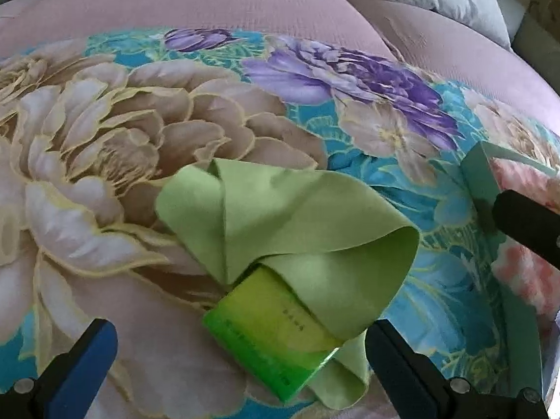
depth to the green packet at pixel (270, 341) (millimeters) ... 105
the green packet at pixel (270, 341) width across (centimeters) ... 3.2
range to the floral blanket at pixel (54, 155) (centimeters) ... 16.4
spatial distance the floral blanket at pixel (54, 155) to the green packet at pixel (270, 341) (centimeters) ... 17.1
